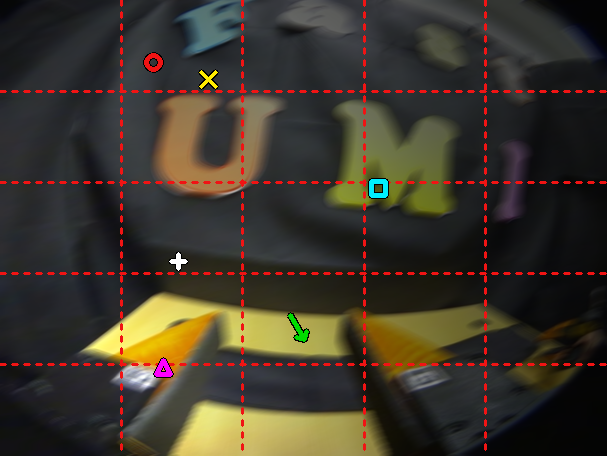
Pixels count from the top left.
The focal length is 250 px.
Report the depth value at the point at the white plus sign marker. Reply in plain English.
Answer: Seen from the camera, the point at the white plus sign marker lies at a depth of 55.7 cm.
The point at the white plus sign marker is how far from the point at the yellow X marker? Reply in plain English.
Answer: Measured point to point, the point at the yellow X marker and the point at the white plus sign marker are 55.0 cm apart.
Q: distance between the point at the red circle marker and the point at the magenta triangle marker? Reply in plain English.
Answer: The direct distance between the point at the red circle marker and the point at the magenta triangle marker works out to 82.4 cm.
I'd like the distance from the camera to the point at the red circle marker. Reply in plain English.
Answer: The z-distance from the camera to the point at the red circle marker is 46.4 cm.
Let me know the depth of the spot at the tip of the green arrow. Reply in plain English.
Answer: The spot at the tip of the green arrow has a depth from the camera of 50.7 cm.
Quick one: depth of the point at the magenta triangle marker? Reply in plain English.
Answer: The z-distance from the camera to the point at the magenta triangle marker is 7.2 cm.
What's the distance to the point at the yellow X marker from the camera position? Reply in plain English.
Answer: The point at the yellow X marker sits 50.4 cm from the camera.
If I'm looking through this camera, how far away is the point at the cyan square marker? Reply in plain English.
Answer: In this image, the depth of the point at the cyan square marker is roughly 57.2 cm.
